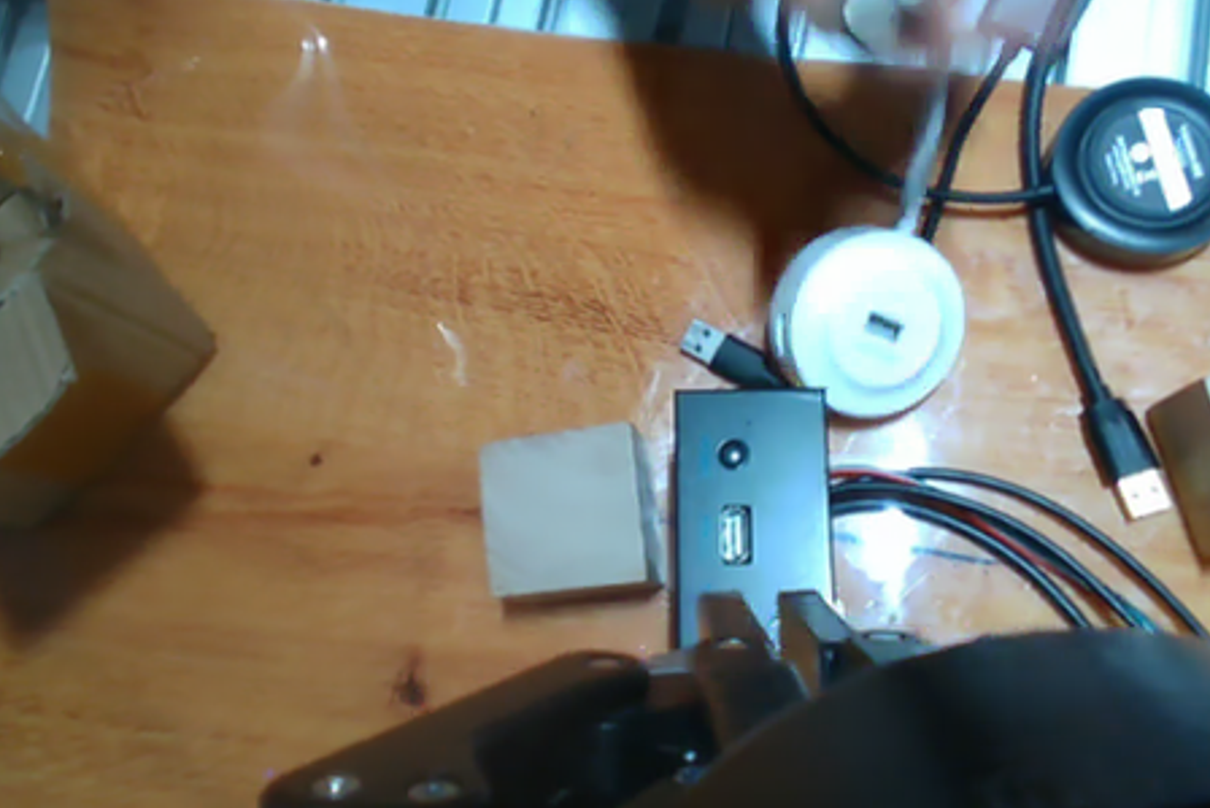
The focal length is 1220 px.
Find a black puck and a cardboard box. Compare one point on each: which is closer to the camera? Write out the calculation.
Black puck: at (1151, 147), depth ≈ 39.0 cm
Cardboard box: at (1, 344), depth ≈ 33.2 cm
Depths: 33.2 < 39.0
Answer: cardboard box
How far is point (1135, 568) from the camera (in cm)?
37.6
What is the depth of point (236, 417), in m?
0.447
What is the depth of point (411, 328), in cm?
44.3
